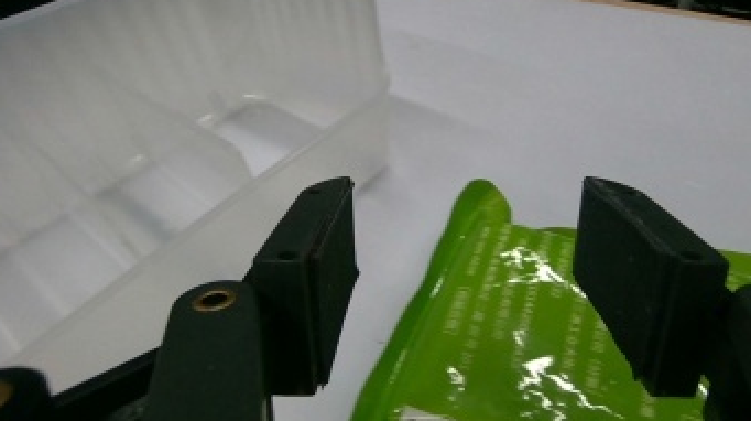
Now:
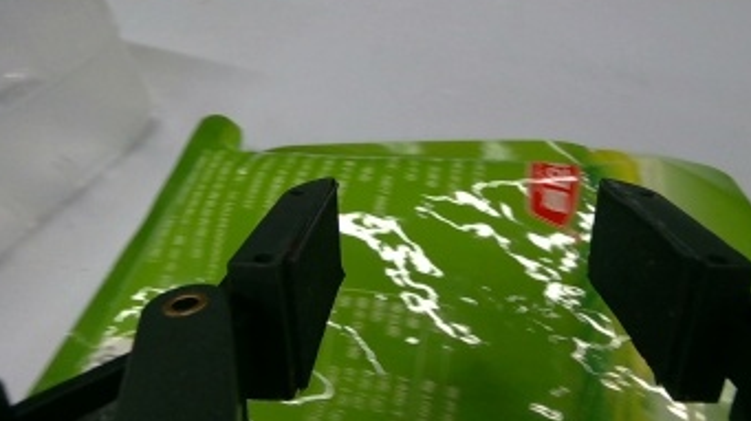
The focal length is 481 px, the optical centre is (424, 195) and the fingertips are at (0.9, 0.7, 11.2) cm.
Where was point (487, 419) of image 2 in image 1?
out of view
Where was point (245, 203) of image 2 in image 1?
[552, 291]
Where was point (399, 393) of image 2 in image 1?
out of view
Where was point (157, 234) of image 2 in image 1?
[449, 304]
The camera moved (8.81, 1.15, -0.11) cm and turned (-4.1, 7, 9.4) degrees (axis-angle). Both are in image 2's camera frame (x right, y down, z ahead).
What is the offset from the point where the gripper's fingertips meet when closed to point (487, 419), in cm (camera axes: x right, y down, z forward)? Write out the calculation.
In image 1: out of view, so can't triangulate
Estimated depth ≈ 12.5 cm
Right of the camera = (x - centre x) × depth / focal length = (487 - 424) × 12.5 / 481 = 1.6 cm
Down from the camera = (y - centre y) × depth / focal length = (419 - 195) × 12.5 / 481 = 5.8 cm
Offset = (right, down, depth) - fingertips = (1.6, 5.8, 12.5) - (0.9, 0.7, 11.2) = (0.7, 5.1, 1.3) cm
Between the fingers? no
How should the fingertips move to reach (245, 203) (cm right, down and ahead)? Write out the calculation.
In image 1: (552, 291)
Lens distortion: small
Corrected for the turn = (552, 291) rotated by (4.1, -7, -9.4) degrees = (501, 237)
Shift in x = 501 - 245 = 256 px
Pixels from centre = 501 - 424 = 77 px
Depth = (focal length × move right - pixels from centre × move ahead) / shift = (481 × 8.81 - 77 × (-0.11)) / 256 = (4237.61 - (-8.47)) / 256 = 4246.08 / 256 = 16.6 cm
Right of the camera = (x - centre x) × depth / focal length = (245 - 424) × 16.6 / 481 = -6.2 cm
Down from the camera = (y - centre y) × depth / focal length = (203 - 195) × 16.6 / 481 = 0.3 cm
Offset = (right, down, depth) - fingertips = (-6.2, 0.3, 16.6) - (0.9, 0.7, 11.2) = (-7.1, -0.4, 5.4) cm
Between the fingers? no
